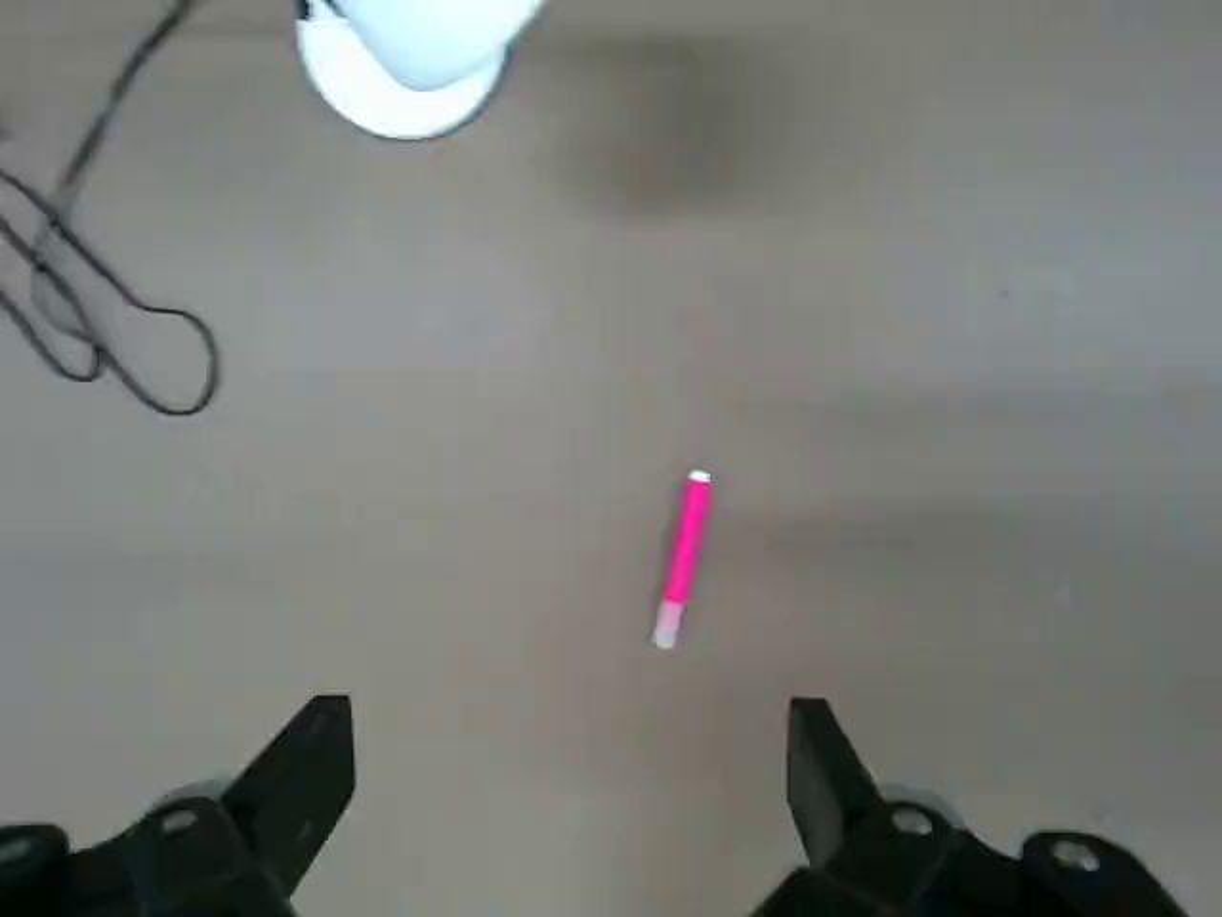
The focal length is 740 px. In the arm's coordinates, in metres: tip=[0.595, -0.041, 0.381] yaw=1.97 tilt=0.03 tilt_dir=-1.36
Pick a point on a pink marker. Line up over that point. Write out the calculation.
Pink marker: pixel (697, 488)
Going straight down, the gripper lands at: (627, 475)
Error right in the image ~ 0.050 m
Error up in the image ~ -0.008 m
Image right, in the arm's axes = (cos(yaw), sin(yaw)) = (cos(1.97), sin(1.97)) = (-0.389, 0.921)
Image up, in the arm's axes = (-sin(yaw), cos(yaw)) = (-0.921, -0.389)
Move = error right * image right + error up * image up = 0.050 * (-0.389, 0.921) + (-0.008) * (-0.921, -0.389) = (-0.012, 0.049) m
Target = tip + move = (0.595, -0.041) + (-0.012, 0.049) = (0.583, 0.008) m
Length of the move = sqrt((-0.012)**2 + 0.049**2) = 0.050 m
Lined up before the move (within 0.02 m)? 0.050 >= 0.02, so no
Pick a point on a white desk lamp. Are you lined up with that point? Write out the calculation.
White desk lamp: pixel (409, 67)
Going straight down, the gripper lands at: (627, 475)
Error right in the image ~ -0.067 m
Error up in the image ~ 0.177 m
Image right, in the arm's axes = (cos(yaw), sin(yaw)) = (cos(1.97), sin(1.97)) = (-0.389, 0.921)
Image up, in the arm's axes = (-sin(yaw), cos(yaw)) = (-0.921, -0.389)
Move = error right * image right + error up * image up = -0.067 * (-0.389, 0.921) + 0.177 * (-0.921, -0.389) = (-0.137, -0.131) m
Target = tip + move = (0.595, -0.041) + (-0.137, -0.131) = (0.458, -0.172) m
Length of the move = sqrt((-0.137)**2 + (-0.131)**2) = 0.190 m
Lined up (within 0.02 m)? 0.190 >= 0.02, so no
